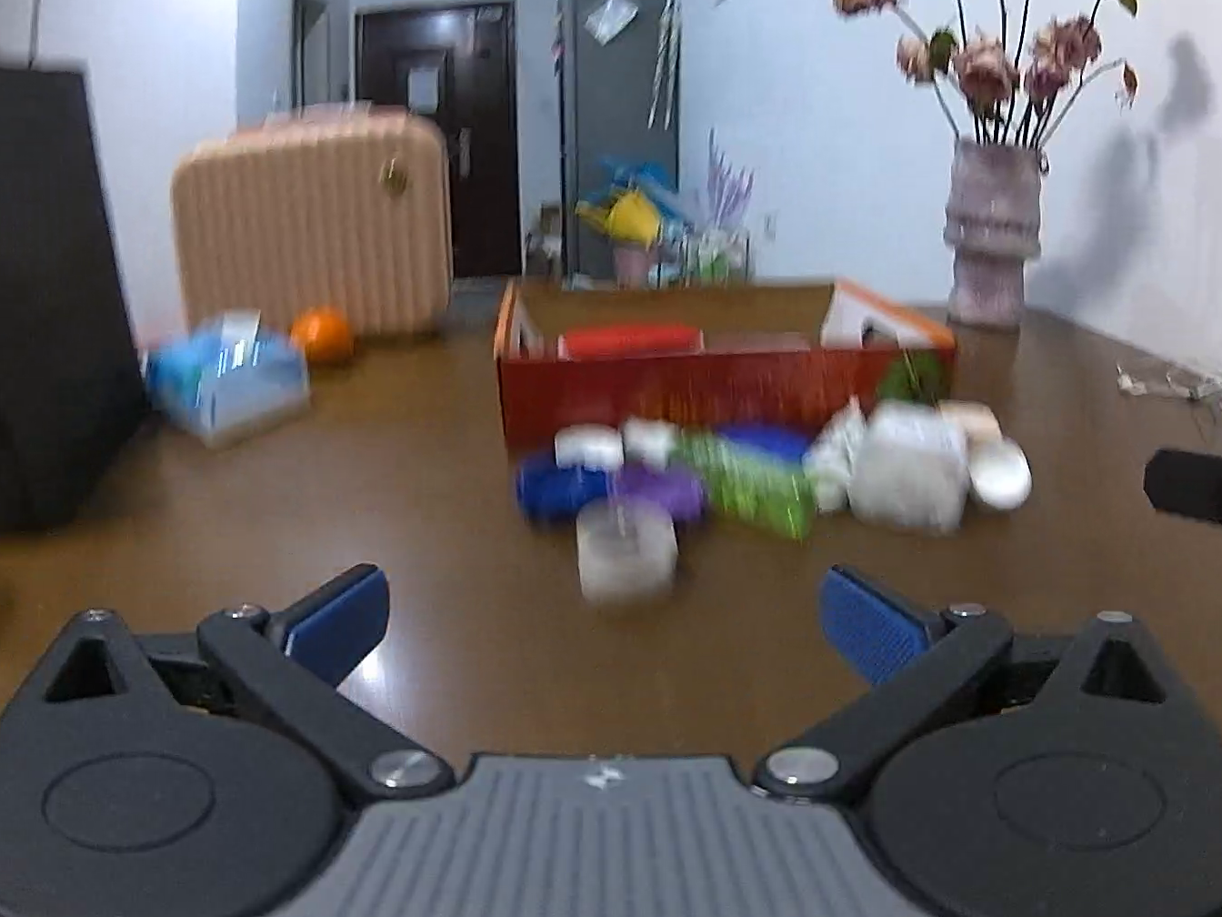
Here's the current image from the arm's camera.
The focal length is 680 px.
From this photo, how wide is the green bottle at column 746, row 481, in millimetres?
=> 39
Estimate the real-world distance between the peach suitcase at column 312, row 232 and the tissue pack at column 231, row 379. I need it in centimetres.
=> 22.6
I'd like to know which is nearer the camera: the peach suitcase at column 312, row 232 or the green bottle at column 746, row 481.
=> green bottle
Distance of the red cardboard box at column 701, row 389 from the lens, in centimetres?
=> 42.9
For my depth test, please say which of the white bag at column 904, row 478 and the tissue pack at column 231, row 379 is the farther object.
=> tissue pack
